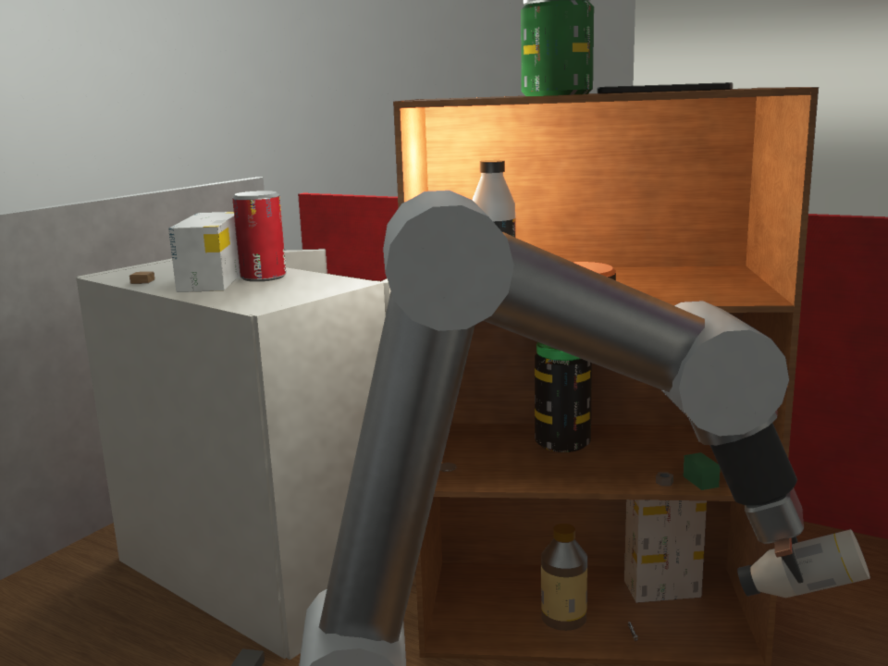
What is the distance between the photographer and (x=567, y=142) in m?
1.169

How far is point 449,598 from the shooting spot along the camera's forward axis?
4.157 ft

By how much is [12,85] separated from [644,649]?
308.6cm

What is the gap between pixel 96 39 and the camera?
11.043ft

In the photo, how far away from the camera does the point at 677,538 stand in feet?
3.999

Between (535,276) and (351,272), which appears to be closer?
(535,276)

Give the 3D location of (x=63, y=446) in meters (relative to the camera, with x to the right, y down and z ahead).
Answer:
(-0.707, 0.211, 1.587)

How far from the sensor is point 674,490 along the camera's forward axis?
1060 mm

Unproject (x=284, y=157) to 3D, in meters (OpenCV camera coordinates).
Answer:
(-0.757, -0.832, 4.053)

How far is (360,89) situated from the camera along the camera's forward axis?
4.289 metres

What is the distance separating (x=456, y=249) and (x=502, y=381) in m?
0.585

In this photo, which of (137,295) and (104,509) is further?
(104,509)

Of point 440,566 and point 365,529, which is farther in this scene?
point 440,566

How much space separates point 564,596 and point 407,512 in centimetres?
46.8

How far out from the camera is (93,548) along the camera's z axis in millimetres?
1462

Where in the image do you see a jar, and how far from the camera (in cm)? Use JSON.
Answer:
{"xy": [561, 400], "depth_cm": 115.5}

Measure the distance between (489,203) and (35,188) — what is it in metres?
2.859

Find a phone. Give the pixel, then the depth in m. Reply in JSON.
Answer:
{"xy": [665, 88], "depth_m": 1.006}

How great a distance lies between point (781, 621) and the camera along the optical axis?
3.939 ft
